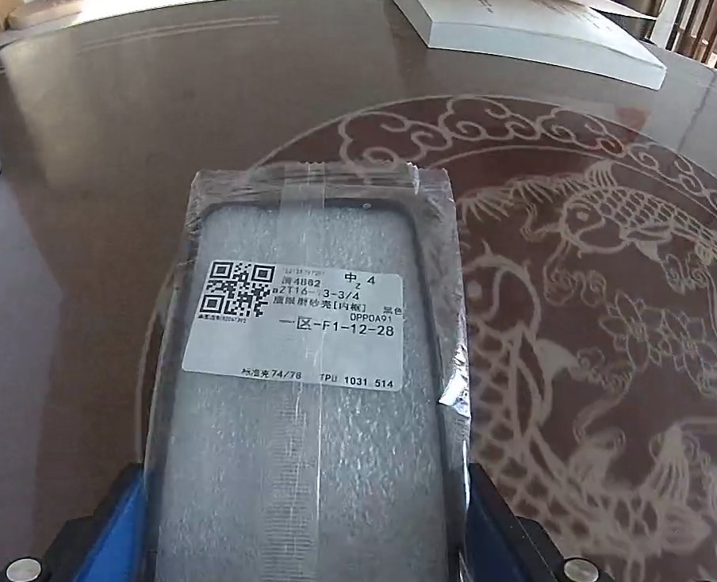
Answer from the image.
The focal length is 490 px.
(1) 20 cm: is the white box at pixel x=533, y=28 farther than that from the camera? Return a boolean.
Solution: true
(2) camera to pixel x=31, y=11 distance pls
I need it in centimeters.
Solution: 184.7
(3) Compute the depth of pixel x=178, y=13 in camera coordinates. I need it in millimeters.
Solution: 356
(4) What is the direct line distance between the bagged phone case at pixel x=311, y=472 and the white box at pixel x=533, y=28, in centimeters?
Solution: 34.9
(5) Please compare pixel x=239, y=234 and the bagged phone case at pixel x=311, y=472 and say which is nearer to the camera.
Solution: bagged phone case at pixel x=311, y=472
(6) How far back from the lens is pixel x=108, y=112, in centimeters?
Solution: 24.5
